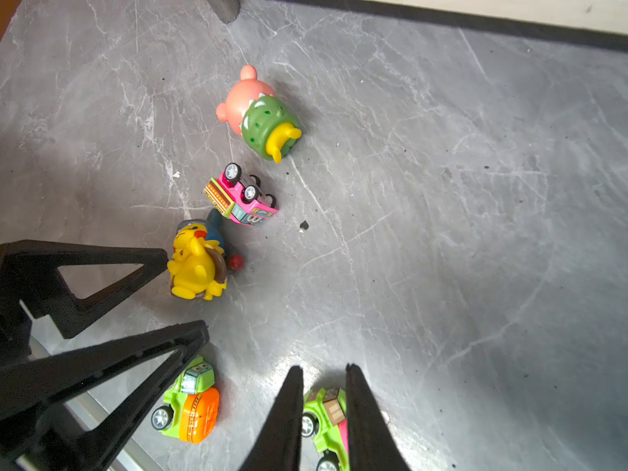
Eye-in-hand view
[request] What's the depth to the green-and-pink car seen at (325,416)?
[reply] About 6.2 inches.
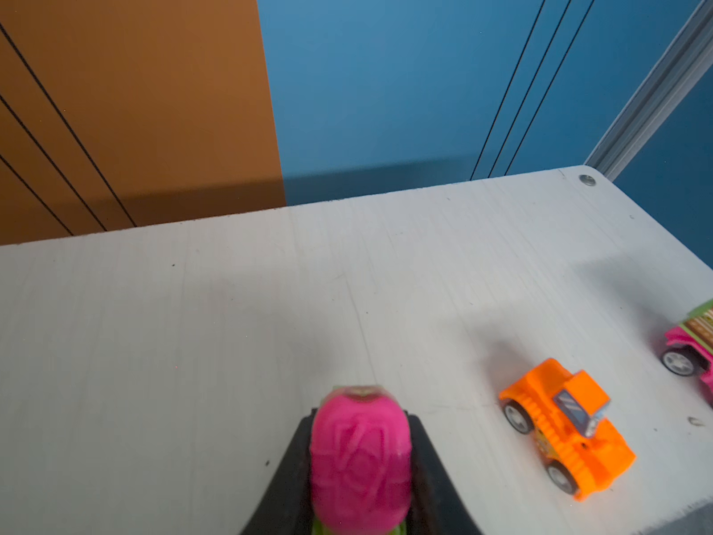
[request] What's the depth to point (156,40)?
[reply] About 10.7 inches.
